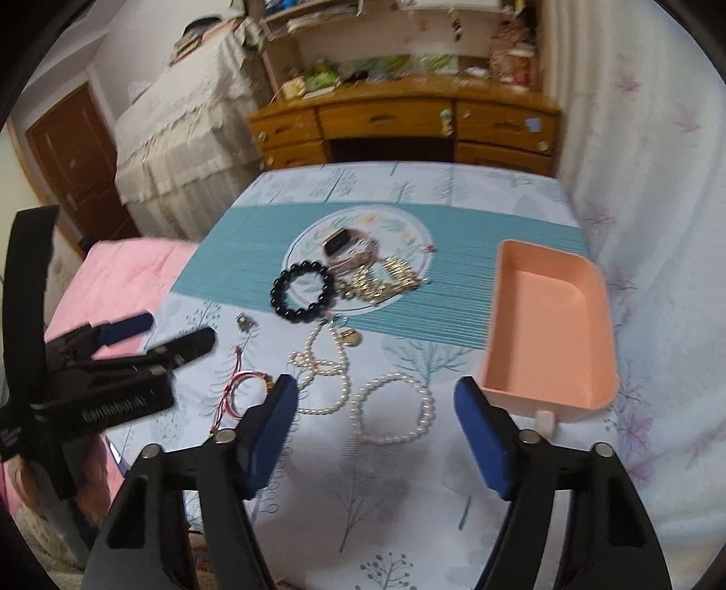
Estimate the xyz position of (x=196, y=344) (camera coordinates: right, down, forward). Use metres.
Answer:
(-0.109, 0.019, 0.144)

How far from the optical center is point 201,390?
28.5 cm

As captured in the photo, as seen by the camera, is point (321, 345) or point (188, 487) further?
point (321, 345)

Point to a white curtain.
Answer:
[658, 204]

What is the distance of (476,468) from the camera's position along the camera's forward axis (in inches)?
7.86

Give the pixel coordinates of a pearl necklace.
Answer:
(390, 409)

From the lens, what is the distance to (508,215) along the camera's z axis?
0.368 m

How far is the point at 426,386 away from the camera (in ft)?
0.823

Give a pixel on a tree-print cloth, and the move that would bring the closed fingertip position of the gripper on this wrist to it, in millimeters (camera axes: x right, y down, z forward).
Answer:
(363, 499), offset (-11, 126, 71)

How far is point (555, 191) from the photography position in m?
0.393

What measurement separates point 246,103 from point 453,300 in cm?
136.3

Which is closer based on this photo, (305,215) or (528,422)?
(528,422)

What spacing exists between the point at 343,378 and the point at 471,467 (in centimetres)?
14.7

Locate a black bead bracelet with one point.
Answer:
(302, 293)

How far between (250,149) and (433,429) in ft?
4.516

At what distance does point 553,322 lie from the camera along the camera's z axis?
25.9 cm

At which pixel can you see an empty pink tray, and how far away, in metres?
[549,327], 0.257 metres

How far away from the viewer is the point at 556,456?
0.210 feet

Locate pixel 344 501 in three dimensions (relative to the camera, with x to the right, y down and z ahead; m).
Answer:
(-0.027, 0.165, 0.202)

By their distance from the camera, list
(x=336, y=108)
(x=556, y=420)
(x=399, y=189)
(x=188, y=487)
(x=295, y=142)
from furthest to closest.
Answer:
1. (x=295, y=142)
2. (x=336, y=108)
3. (x=399, y=189)
4. (x=556, y=420)
5. (x=188, y=487)

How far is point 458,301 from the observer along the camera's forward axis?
0.298 meters

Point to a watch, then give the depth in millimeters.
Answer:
[350,248], 376 millimeters

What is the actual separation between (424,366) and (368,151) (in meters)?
0.948
